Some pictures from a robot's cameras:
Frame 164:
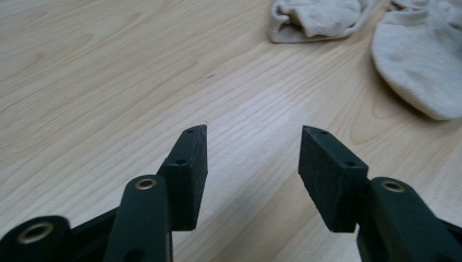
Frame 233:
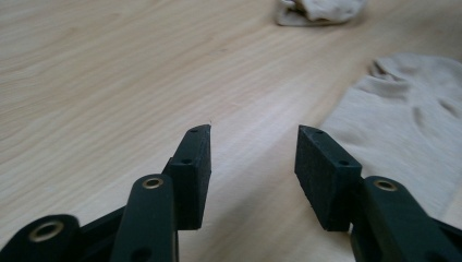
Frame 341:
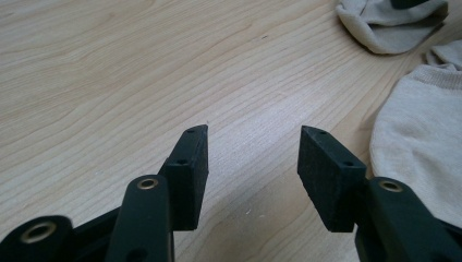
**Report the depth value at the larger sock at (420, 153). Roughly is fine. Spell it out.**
One hundred thirty-five millimetres

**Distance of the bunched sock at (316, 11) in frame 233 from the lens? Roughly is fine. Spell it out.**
Two hundred twenty-one millimetres

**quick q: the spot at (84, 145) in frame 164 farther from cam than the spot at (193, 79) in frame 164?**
No

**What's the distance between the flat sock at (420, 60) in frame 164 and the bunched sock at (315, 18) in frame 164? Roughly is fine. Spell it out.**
Ninety-three millimetres

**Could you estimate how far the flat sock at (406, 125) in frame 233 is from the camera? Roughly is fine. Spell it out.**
One hundred sixty-three millimetres

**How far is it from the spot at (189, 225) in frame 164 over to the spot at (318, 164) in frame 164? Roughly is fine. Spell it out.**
Fifty millimetres

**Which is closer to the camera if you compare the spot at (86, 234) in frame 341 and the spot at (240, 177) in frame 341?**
The spot at (86, 234) in frame 341

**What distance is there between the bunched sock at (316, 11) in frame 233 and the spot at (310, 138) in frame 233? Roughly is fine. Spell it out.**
One hundred eighty-two millimetres

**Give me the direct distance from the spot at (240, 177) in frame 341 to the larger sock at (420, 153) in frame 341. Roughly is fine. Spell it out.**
One hundred five millimetres

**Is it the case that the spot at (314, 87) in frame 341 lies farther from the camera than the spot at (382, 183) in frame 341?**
Yes

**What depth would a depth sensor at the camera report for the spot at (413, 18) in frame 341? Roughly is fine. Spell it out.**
Two hundred one millimetres

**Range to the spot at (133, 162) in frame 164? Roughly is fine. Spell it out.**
One hundred forty-four millimetres

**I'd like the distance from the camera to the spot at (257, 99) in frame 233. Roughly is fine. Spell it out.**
One hundred seventy-seven millimetres

